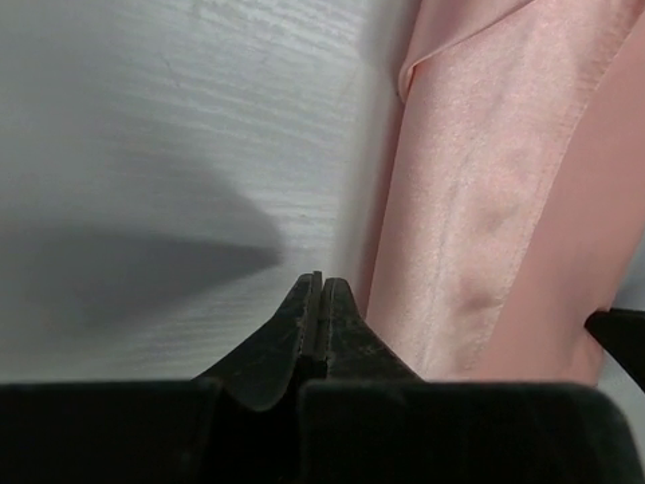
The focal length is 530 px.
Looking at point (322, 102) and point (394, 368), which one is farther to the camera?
point (322, 102)

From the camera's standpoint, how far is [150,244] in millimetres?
135

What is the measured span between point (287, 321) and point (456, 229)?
8.9cm

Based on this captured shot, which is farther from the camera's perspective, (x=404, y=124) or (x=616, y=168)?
(x=616, y=168)

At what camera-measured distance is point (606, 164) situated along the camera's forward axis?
0.717 ft

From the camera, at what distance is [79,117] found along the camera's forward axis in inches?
4.52

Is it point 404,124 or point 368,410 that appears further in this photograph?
point 404,124

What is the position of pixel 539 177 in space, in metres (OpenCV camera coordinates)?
(0.079, -0.024, 0.187)

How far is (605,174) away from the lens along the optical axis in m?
0.222

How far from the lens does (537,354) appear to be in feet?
0.840

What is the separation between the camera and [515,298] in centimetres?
22.1

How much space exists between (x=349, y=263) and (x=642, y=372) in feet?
0.613

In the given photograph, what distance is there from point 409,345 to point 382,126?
0.257ft

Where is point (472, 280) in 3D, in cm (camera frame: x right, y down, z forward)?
(5.7, 1.5, 19.6)

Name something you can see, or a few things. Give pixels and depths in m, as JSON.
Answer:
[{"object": "napkin", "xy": [488, 168], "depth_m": 0.171}]

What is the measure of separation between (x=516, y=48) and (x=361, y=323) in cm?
10.4

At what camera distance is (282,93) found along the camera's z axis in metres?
0.137

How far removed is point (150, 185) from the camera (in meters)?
0.129
